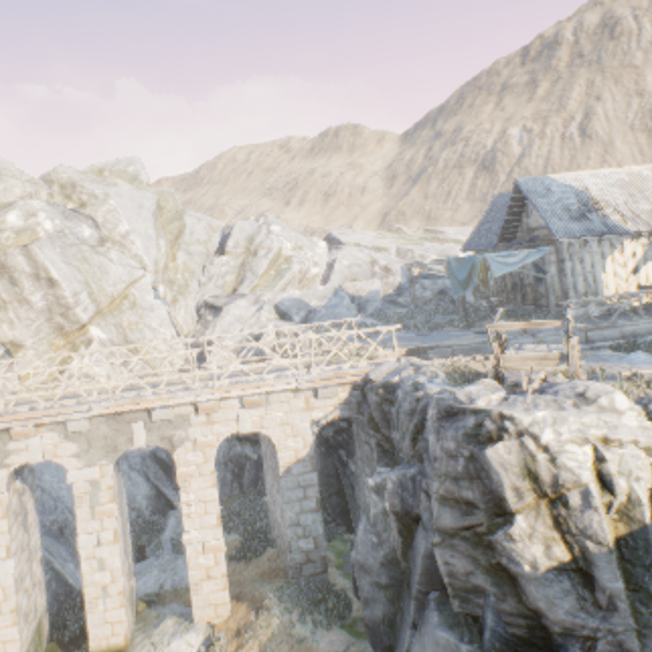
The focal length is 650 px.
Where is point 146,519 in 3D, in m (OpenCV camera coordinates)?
(-8.22, 8.57, 29.35)

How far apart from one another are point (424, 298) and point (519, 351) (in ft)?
82.1

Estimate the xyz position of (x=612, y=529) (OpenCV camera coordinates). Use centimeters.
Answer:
(456, 324, 1173)

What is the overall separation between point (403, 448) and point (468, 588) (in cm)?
378

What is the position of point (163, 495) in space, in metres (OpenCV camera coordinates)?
(-7.86, 7.85, 30.75)

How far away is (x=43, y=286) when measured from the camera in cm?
3272

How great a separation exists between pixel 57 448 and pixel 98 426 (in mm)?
1287

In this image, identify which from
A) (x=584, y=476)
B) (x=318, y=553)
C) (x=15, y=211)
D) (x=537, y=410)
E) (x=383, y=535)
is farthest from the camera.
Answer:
(x=15, y=211)

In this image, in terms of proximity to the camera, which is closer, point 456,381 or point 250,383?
point 456,381

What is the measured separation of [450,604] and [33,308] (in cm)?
2607

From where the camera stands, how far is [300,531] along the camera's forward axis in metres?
20.1

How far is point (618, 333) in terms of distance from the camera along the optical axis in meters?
25.0

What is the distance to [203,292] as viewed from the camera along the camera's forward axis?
39285 mm

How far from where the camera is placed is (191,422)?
62.7ft

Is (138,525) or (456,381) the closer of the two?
(456,381)

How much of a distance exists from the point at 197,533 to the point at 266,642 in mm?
3400

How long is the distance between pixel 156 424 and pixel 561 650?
1137cm

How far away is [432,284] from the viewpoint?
41.7 meters

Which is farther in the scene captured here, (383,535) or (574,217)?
(574,217)

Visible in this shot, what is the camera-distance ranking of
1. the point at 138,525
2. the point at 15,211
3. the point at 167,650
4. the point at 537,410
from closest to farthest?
1. the point at 537,410
2. the point at 167,650
3. the point at 138,525
4. the point at 15,211

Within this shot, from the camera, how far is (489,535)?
43.5 feet

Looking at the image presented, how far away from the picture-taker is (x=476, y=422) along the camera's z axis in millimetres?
13258

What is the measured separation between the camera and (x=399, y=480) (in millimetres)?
16375
